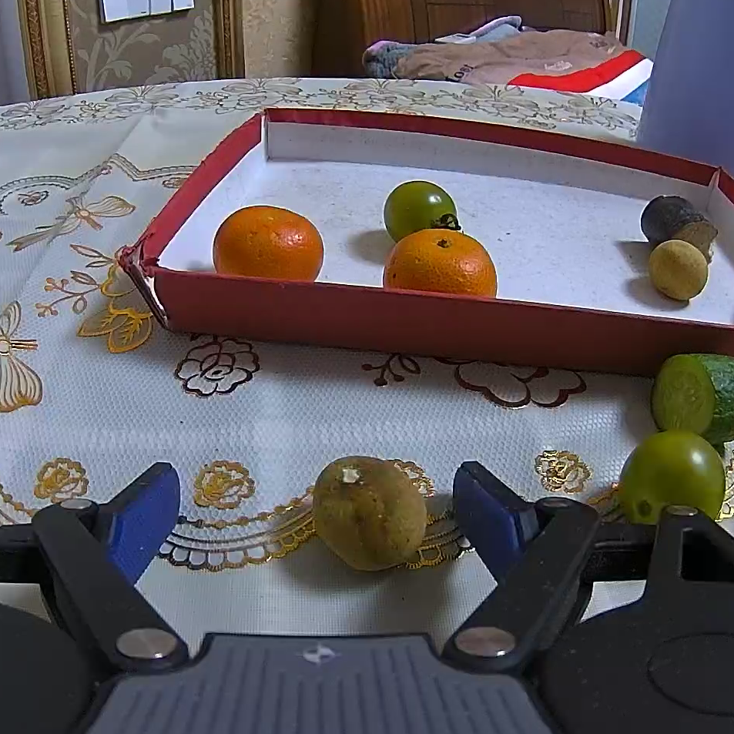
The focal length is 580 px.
Q: Let's figure out how wide the brownish-yellow fruit at (367, 509) is. I need it in millimeters. Leave out the unit.
A: 28
Q: Say which is more distant from the camera: the brownish-yellow fruit at (367, 509) or the red tray.
A: red tray
Q: Distance from the green tomato at (675, 467) to the red tray at (551, 203) in millimeters? Leave out the unit.
A: 222
Q: distance camera the green tomato at (675, 467)
I need it in millimeters. Leave out the unit.
A: 136
